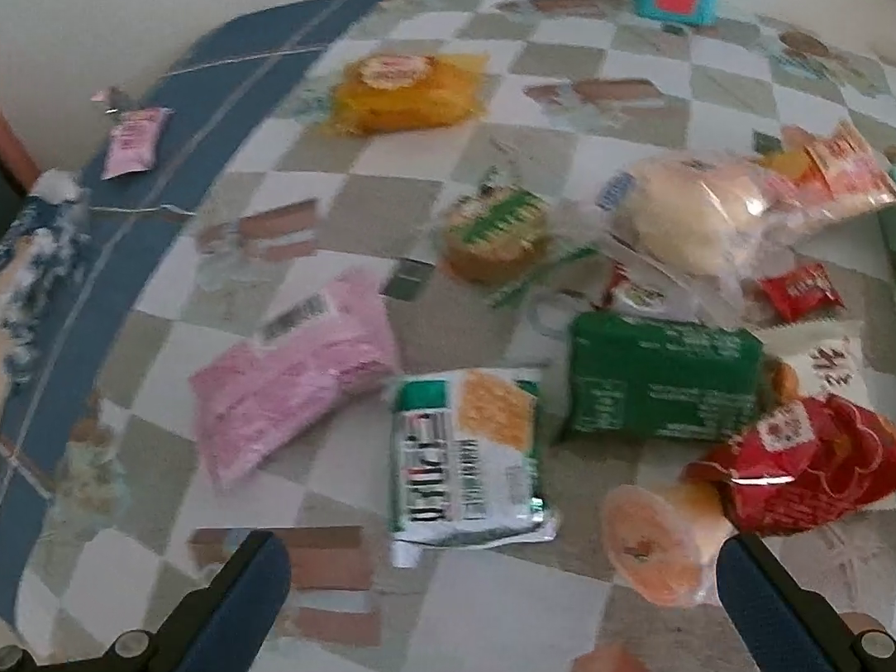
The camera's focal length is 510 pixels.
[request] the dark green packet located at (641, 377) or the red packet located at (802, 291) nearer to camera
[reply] Looks like the dark green packet.
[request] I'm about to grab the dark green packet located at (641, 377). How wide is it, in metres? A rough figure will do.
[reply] Just about 0.04 m.
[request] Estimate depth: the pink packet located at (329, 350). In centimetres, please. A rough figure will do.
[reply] It's 20 cm away.
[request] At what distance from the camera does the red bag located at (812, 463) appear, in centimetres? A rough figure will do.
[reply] Close to 13 cm.
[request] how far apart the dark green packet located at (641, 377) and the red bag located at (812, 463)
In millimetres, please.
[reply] Around 69 mm, point to point.
